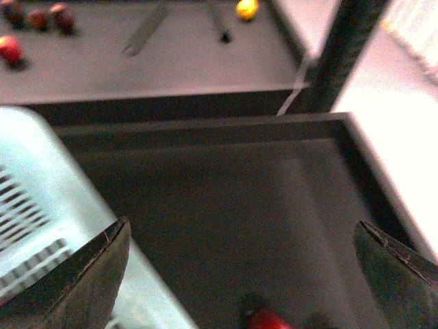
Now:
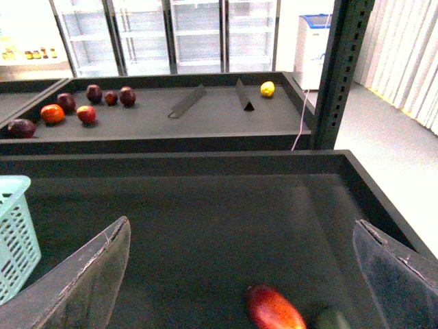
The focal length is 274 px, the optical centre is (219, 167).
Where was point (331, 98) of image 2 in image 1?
[343, 52]
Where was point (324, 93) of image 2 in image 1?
[334, 44]
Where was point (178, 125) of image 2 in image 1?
[139, 65]
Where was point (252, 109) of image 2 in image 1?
[230, 40]
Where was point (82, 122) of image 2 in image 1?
[6, 61]
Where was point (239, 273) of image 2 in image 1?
[236, 287]
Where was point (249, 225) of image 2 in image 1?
[241, 218]
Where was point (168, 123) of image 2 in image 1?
[126, 63]
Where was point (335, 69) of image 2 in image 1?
[356, 14]
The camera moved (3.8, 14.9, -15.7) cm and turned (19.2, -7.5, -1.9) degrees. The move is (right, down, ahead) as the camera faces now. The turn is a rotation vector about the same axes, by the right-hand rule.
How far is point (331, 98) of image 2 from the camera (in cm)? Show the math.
Same point in image 1: (343, 52)
Lens distortion: small
Corrected for the turn = (343, 52) rotated by (-19.2, 7.5, 1.9) degrees = (380, 150)
Disparity in y = 150 − 98 = 52 px
Pixels from centre = 150 − 167 = -17 px
Depth = (focal length × move down − pixels from centre × move ahead) / disparity = (274 × 14.9 − (-17) × (-15.7)) / 52 = (4082.6 − 266.9) / 52 = 3815.7 / 52 = 73.4 cm
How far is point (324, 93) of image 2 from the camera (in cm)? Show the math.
Same point in image 1: (334, 44)
Lens distortion: small
Corrected for the turn = (334, 44) rotated by (-19.2, 7.5, 1.9) degrees = (369, 143)
Disparity in y = 143 − 93 = 50 px
Pixels from centre = 143 − 167 = -24 px
Depth = (focal length × move down − pixels from centre × move ahead) / disparity = (274 × 14.9 − (-24) × (-15.7)) / 50 = (4082.6 − 376.8) / 50 = 3705.8 / 50 = 74.1 cm
